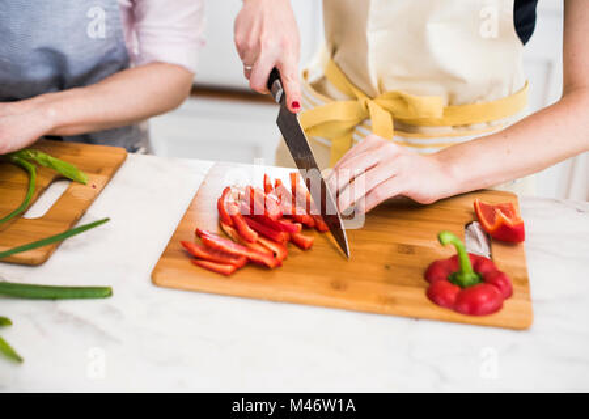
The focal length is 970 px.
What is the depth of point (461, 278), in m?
0.956
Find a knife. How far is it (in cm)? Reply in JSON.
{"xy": [306, 163], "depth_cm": 105.7}
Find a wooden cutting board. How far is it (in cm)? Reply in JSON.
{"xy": [367, 266], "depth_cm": 99.1}
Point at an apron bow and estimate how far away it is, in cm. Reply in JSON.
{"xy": [361, 110], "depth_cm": 120.0}
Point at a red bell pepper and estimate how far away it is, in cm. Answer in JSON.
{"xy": [466, 282], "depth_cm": 95.5}
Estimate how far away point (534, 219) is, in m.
1.111
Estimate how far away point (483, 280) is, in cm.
96.4
